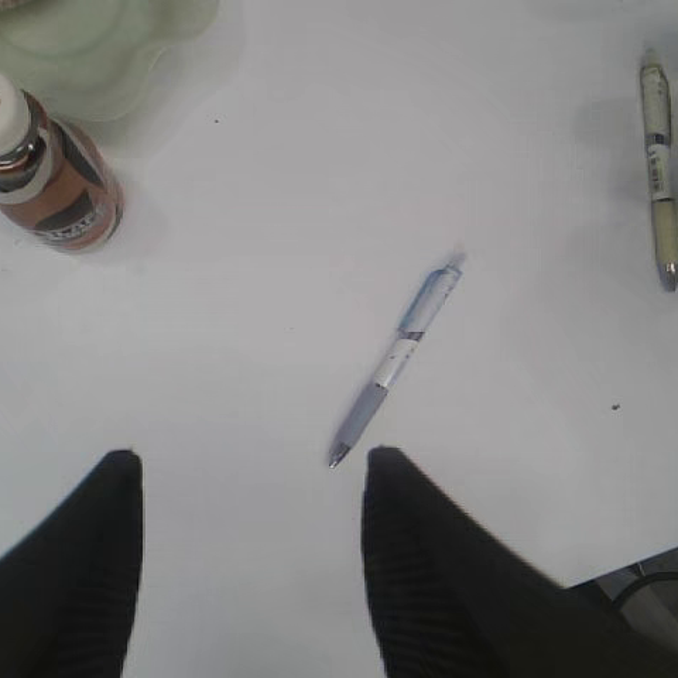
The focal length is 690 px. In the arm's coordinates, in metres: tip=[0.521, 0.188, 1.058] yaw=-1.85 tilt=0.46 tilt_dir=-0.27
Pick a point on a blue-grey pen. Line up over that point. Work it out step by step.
Blue-grey pen: at (441, 281)
Going straight down, the gripper lands at: (247, 414)
Offset right in the picture ≈ 0.114 m
Offset up in the picture ≈ 0.080 m
Picture right, in the arm's axes = (cos(yaw), sin(yaw)) = (cos(-1.85), sin(-1.85)) = (-0.276, -0.961)
Picture up, in the arm's axes = (-sin(yaw), cos(yaw)) = (0.961, -0.276)
Move = offset right × picture right + offset up × picture up = 0.114 × (-0.276, -0.961) + 0.080 × (0.961, -0.276) = (0.045, -0.132) m
Goal = tip + move = (0.521, 0.188) + (0.045, -0.132) = (0.566, 0.056) m
Length of the move = √(0.045² + (-0.132)²) = 0.139 m
Lined up already (within 0.02 m)? 0.139 ≥ 0.02, so no
